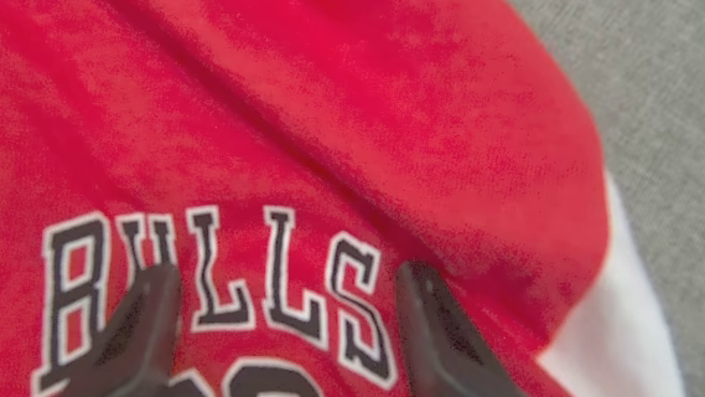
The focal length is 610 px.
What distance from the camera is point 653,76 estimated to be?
14.1 cm

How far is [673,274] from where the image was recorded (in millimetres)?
115

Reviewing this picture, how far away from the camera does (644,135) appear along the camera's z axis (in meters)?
0.132

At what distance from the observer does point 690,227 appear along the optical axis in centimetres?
12.1

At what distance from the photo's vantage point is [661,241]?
0.119 metres
